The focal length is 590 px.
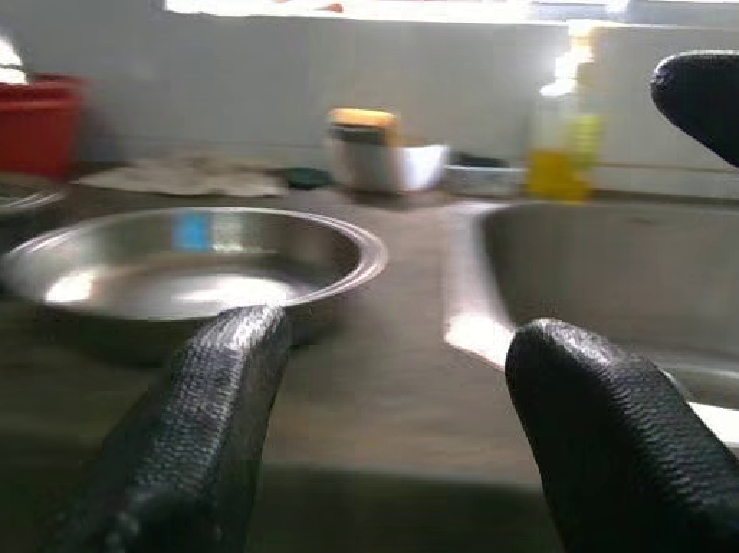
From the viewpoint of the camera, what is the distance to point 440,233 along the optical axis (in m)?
0.509

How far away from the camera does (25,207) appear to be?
0.337m

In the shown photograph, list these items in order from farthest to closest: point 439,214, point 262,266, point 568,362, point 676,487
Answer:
point 439,214
point 262,266
point 568,362
point 676,487

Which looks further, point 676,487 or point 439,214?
point 439,214

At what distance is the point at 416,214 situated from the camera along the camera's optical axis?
22.35 inches

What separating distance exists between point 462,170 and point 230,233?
0.328 m

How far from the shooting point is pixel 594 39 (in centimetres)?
62.0

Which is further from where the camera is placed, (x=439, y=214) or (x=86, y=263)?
(x=439, y=214)

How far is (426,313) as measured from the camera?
0.339 metres

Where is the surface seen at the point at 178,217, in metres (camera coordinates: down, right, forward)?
(-0.039, -0.126, 0.384)

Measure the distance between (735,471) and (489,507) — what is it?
0.151 metres

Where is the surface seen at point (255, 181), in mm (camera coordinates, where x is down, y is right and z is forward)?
(-109, -130, 665)

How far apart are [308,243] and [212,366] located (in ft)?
1.017

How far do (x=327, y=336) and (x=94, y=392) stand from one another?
0.113 meters

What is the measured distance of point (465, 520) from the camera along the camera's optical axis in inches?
7.97

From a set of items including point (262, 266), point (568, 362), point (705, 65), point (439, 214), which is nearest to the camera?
point (568, 362)

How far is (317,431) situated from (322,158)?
0.571m

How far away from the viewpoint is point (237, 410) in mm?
68

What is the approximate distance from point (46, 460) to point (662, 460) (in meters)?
0.225

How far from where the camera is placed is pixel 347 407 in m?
0.242

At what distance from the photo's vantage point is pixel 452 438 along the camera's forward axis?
0.224 metres

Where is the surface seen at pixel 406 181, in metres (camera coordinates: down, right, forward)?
(-0.103, 0.040, 0.634)

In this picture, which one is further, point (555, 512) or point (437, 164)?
point (437, 164)
